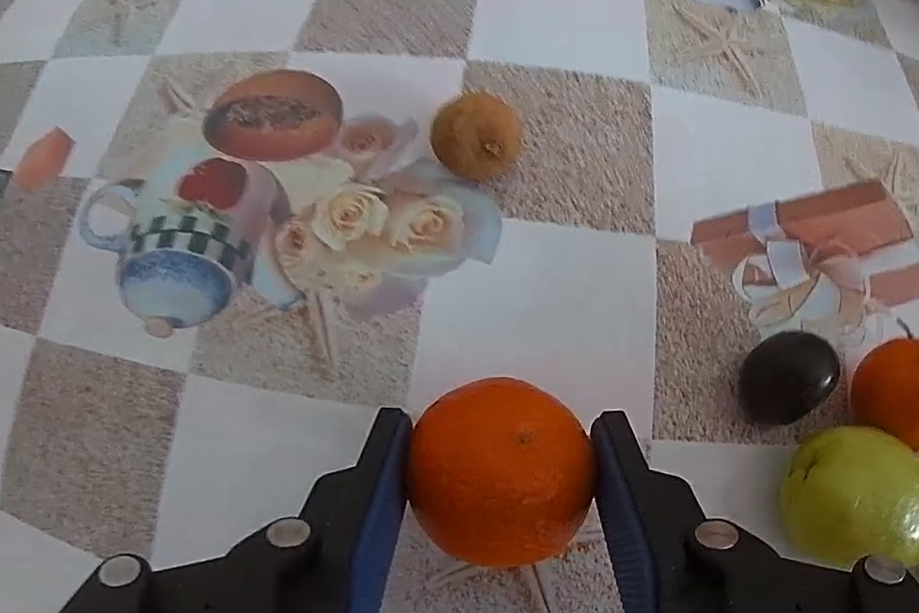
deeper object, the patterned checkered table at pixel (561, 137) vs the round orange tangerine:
the patterned checkered table
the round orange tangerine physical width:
4 cm
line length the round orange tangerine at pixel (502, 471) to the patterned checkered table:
12 cm
